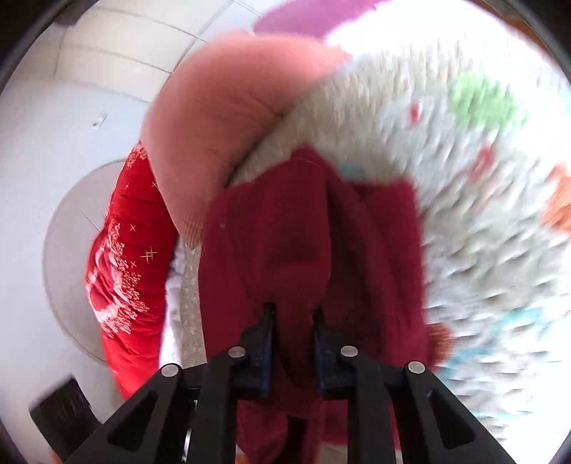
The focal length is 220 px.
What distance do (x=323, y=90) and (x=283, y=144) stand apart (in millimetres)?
98

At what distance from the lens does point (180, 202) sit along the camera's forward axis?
32.7 centimetres

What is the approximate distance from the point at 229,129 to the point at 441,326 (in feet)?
1.067

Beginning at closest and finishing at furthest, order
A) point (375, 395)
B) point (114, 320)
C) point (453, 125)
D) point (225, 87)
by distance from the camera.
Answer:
point (375, 395) < point (453, 125) < point (225, 87) < point (114, 320)

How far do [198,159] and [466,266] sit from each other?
13.27 inches

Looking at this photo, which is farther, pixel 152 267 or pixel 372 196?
pixel 152 267

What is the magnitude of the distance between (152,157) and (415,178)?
414mm

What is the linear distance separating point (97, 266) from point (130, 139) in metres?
1.443

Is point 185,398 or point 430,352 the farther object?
point 430,352

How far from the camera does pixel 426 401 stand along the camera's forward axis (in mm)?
46

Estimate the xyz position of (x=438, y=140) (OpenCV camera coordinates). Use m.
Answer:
(0.127, -0.092, 0.134)

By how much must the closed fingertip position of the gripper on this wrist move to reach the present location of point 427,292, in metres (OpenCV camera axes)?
(0.102, -0.006, 0.006)

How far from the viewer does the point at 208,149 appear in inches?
10.88

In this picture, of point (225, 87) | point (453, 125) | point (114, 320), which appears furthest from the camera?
point (114, 320)

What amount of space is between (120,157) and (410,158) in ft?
6.151

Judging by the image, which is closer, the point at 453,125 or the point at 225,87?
the point at 453,125

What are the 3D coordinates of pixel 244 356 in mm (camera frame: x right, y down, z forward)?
(-15, 39, 74)

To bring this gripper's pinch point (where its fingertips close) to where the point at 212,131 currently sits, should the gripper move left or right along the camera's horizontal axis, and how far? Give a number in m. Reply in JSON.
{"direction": "left", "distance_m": 0.103}

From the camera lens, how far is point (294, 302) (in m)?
0.106

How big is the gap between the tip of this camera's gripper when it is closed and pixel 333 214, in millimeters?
67

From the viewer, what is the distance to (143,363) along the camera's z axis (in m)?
0.436

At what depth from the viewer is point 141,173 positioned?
45.9 centimetres

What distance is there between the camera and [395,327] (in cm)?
10.8

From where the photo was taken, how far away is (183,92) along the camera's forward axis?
245mm

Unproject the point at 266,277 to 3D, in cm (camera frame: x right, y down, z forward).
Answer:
(-1.0, 1.4, 11.6)

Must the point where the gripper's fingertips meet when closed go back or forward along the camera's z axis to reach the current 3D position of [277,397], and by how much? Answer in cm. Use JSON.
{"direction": "back", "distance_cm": 2.5}

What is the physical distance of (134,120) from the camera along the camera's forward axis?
4.342 feet
